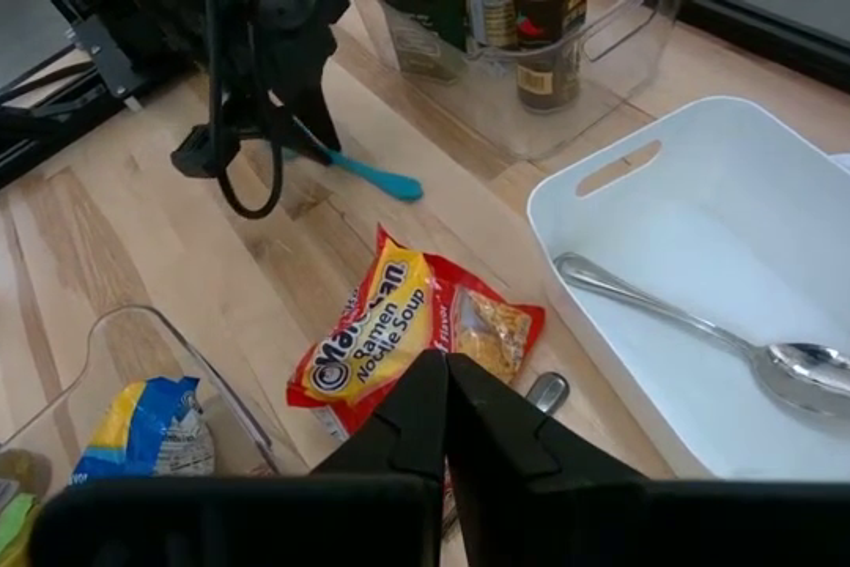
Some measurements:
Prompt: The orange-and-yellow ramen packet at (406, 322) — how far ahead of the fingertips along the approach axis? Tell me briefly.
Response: 16.0 centimeters along the approach axis.

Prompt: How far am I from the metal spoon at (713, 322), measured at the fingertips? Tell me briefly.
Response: Something like 26.0 centimeters.

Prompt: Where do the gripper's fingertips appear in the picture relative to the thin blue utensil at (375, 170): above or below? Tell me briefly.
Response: The gripper's fingertips appear below the thin blue utensil at (375, 170) in the picture.

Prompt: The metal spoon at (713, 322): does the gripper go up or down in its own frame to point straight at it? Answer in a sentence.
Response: In gripper coordinates, pointing straight at the metal spoon at (713, 322) requires the gripper to move down.

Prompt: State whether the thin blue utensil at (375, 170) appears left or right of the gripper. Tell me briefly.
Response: Going by the photo, left.

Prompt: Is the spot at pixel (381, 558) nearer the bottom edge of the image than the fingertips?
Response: Yes.

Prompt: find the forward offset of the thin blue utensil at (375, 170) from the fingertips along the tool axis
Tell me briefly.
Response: Close to 33.5 centimeters.

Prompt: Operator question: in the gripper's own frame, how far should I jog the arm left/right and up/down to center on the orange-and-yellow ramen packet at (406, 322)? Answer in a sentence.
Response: Move the gripper 0.7 centimeters left and 6.1 centimeters down.

